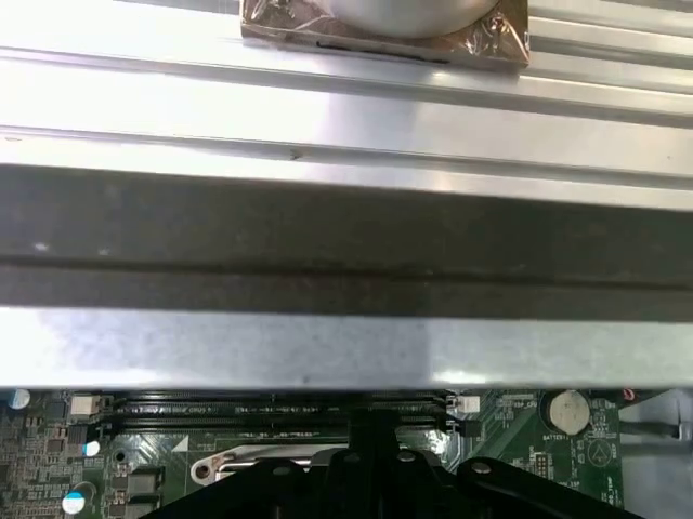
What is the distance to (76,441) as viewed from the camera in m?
0.153

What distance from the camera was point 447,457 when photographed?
0.180m

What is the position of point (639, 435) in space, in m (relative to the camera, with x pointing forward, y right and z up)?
(0.220, 0.153, -0.089)

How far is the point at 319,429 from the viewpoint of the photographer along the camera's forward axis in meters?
0.180

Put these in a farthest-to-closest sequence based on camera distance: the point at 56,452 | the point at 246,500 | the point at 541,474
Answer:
the point at 541,474, the point at 56,452, the point at 246,500

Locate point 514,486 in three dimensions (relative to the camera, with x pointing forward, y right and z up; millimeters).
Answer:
(90, 36, -47)

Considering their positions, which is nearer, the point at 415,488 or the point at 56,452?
the point at 415,488

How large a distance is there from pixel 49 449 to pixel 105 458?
0.82 inches

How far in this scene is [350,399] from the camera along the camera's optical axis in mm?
183

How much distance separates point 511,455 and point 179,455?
144 mm

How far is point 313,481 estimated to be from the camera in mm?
97

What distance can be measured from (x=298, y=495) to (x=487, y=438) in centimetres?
13.0

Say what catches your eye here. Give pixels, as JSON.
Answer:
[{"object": "case wall", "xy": [347, 345]}]

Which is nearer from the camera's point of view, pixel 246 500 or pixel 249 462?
pixel 246 500

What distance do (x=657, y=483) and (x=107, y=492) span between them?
258 mm

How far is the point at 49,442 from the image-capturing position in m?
0.165

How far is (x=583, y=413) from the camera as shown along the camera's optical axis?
19.4 cm

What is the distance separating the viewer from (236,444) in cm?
17.5
